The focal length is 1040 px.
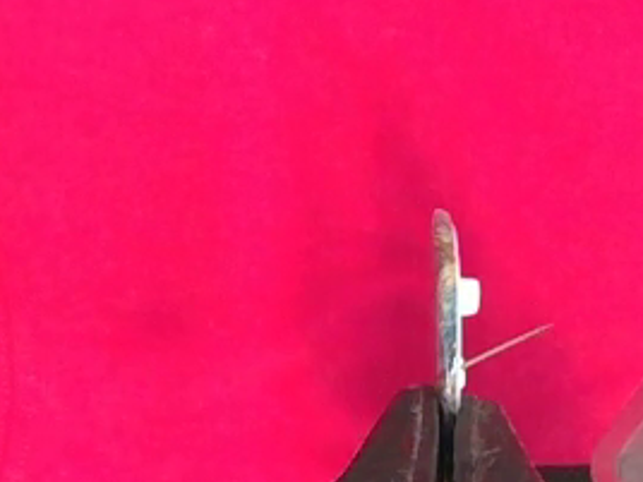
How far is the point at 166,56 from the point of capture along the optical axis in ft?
0.97

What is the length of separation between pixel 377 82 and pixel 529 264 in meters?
0.07

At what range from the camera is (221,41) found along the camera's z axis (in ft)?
0.98

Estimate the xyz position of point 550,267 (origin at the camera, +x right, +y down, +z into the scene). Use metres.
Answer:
(0.073, 0.008, 0.323)

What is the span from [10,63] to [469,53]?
13.0 centimetres

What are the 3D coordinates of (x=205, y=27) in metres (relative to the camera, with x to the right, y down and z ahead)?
(-0.031, -0.059, 0.299)

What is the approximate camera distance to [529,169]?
32.1 centimetres

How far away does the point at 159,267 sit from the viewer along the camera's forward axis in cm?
29.7

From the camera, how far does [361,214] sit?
1.016ft

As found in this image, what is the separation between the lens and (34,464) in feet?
0.95

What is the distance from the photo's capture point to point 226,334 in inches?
11.85

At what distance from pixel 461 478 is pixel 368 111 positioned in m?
0.21

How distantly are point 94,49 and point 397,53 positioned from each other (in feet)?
0.28

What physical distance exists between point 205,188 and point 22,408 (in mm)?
77

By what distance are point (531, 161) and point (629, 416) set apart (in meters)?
0.16

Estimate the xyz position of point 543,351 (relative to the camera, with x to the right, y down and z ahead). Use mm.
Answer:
(71, 35, 323)

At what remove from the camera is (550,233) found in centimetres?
32.3

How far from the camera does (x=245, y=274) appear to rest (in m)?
0.30
